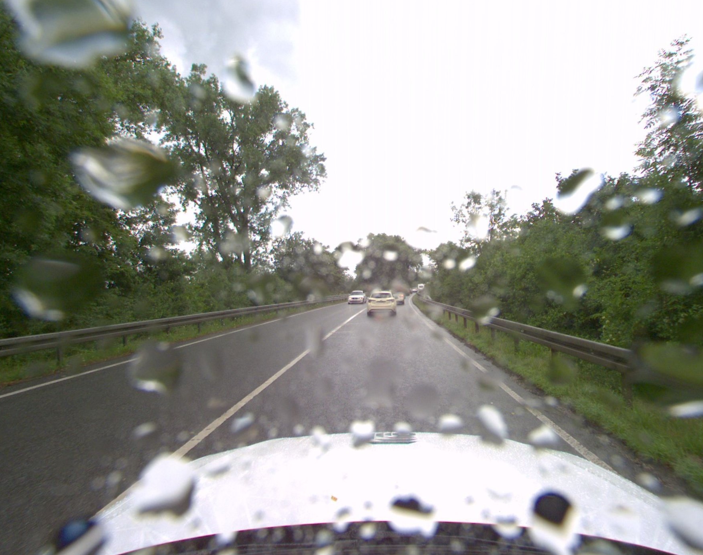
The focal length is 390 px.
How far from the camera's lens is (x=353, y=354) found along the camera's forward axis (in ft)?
30.0

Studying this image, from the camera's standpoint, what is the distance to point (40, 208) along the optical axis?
1048cm

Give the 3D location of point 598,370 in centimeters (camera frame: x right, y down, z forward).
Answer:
(368, 137, 547)

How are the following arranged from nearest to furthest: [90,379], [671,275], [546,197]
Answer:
[671,275] < [90,379] < [546,197]

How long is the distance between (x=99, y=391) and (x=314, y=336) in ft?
23.6

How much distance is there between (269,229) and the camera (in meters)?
44.9

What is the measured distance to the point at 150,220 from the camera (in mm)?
18367

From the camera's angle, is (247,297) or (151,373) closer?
(151,373)

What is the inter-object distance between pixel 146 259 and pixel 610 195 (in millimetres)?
18533

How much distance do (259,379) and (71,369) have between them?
4.15 m

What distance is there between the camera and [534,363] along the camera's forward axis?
7049mm

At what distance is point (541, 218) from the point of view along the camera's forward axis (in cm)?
1904

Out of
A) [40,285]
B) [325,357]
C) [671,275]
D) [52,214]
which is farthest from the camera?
[40,285]

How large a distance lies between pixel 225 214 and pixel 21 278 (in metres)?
30.4

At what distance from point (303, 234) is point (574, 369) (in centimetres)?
5496

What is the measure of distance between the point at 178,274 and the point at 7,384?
13548mm

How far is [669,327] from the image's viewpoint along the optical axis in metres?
5.53

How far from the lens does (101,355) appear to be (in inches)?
371

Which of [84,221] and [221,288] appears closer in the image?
[84,221]

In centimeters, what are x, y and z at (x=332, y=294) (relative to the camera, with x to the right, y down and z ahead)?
(-238, 225, 5137)

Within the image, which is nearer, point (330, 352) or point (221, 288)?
point (330, 352)

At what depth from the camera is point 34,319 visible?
10908mm

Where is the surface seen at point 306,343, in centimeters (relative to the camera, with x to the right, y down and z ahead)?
(-126, 189, 1120)
